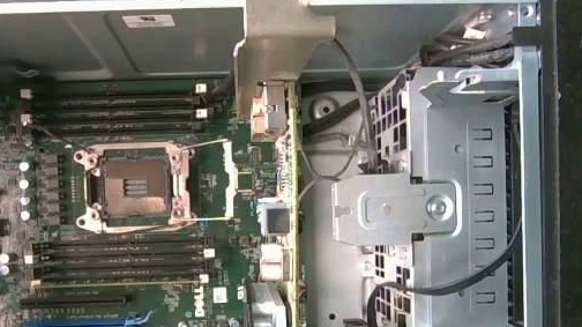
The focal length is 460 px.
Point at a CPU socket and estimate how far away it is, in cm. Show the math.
Location: (135, 190)
Edge pixels: (84, 190), (185, 184)
Apparent size = sqrt((185 - 84)**2 + (190 - 184)**2) = 101 px
True size ~ 8.6 cm
Depth = focal length * true size / apparent size = 460 * 8.6 / 101 = 39.2 cm
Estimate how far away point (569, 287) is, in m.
0.249
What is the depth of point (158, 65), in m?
0.359
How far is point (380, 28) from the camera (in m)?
0.295
